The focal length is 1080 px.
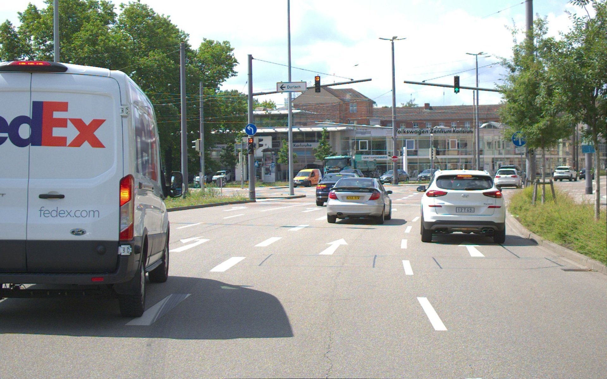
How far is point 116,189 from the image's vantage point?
392 inches

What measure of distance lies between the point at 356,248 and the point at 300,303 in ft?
30.1

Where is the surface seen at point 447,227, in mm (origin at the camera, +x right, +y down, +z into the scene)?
(3153, 908, 23464)

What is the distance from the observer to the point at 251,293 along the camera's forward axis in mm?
13778

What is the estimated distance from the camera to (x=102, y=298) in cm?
1100

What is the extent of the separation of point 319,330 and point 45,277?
2679 millimetres

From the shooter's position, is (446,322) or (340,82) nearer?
(446,322)

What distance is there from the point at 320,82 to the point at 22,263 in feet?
146

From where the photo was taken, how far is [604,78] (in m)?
21.5

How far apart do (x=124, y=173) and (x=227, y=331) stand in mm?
1824

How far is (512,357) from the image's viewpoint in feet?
30.0

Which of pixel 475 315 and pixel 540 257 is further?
pixel 540 257

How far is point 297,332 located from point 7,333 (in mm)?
2713

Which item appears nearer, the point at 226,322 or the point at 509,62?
the point at 226,322

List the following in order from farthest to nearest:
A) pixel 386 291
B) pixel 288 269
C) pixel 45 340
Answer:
pixel 288 269 > pixel 386 291 > pixel 45 340

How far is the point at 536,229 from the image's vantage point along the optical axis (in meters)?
27.6

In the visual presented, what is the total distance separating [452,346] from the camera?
9696 millimetres

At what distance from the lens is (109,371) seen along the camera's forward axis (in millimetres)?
8348

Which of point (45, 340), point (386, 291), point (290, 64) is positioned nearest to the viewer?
point (45, 340)

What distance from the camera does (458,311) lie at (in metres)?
12.2

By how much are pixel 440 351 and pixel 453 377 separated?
3.93 feet

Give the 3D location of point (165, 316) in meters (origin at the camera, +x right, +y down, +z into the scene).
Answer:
(-1.45, 1.38, 11.48)

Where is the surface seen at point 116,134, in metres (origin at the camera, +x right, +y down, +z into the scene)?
(-1.71, -0.47, 10.03)
